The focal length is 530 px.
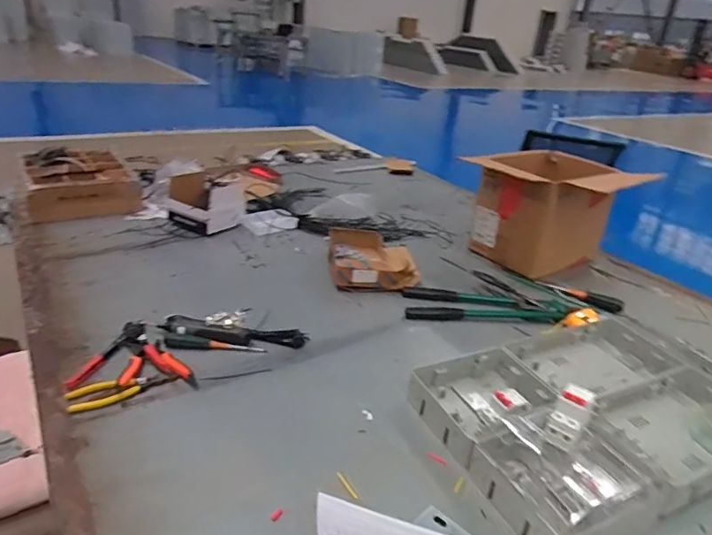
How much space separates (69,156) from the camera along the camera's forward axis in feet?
4.872

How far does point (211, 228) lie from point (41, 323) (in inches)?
19.13

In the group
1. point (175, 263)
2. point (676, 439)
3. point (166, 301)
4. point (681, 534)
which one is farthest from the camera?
point (175, 263)

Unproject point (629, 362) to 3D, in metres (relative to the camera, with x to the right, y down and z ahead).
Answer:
(0.541, 0.187, 1.025)

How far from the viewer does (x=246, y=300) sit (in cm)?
112.0

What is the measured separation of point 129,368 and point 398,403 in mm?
450

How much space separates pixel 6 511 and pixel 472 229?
1172 mm

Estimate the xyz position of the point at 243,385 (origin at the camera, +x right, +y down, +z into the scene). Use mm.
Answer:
(-189, 197, 889)

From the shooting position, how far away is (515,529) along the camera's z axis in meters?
0.678

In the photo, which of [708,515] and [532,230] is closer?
[708,515]

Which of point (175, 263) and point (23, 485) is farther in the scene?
point (175, 263)

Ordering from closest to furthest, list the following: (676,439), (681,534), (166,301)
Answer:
(681,534), (676,439), (166,301)

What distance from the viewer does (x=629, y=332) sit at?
1086 mm

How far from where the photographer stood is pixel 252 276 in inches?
48.41

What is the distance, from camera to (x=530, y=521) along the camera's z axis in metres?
0.651

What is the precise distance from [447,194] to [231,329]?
48.47 inches

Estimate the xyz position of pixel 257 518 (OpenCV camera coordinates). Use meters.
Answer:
(-0.124, 0.317, 0.671)

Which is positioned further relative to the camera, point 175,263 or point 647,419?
point 175,263

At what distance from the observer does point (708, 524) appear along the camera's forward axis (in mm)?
704

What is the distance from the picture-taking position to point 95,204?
1395 millimetres

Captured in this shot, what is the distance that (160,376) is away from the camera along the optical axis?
875mm

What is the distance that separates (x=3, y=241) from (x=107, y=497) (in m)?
2.218

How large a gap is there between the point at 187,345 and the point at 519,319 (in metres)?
0.689
